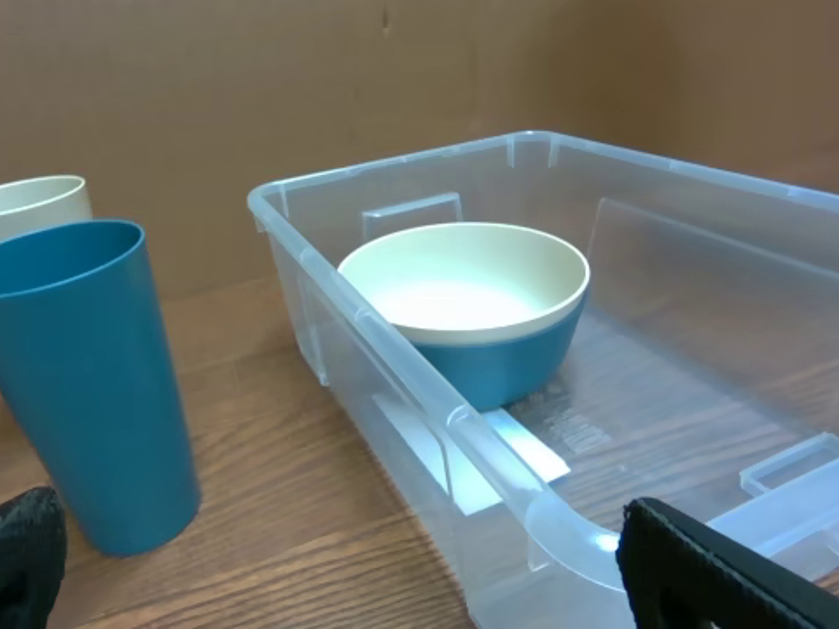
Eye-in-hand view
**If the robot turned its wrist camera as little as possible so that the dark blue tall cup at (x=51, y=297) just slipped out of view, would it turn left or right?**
right

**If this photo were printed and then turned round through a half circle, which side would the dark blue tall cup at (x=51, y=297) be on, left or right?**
right

